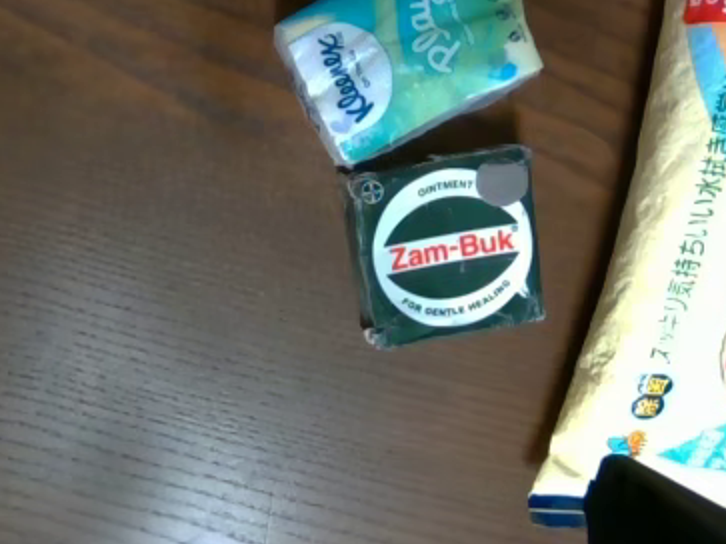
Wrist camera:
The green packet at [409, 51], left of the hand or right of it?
Right
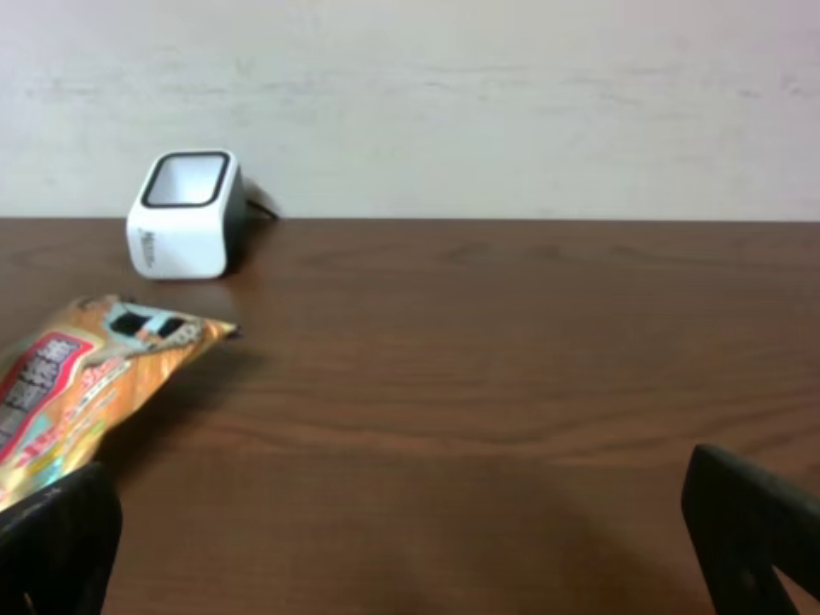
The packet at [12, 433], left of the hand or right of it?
Left
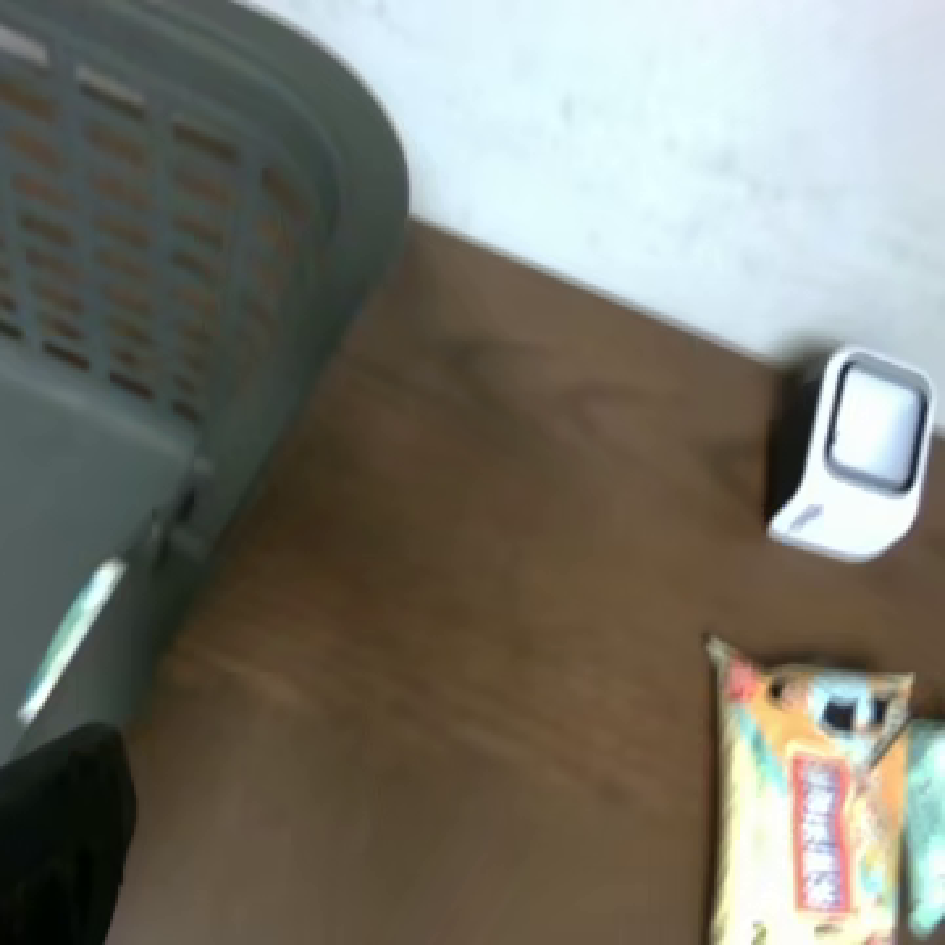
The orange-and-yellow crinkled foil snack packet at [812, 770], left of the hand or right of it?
Right
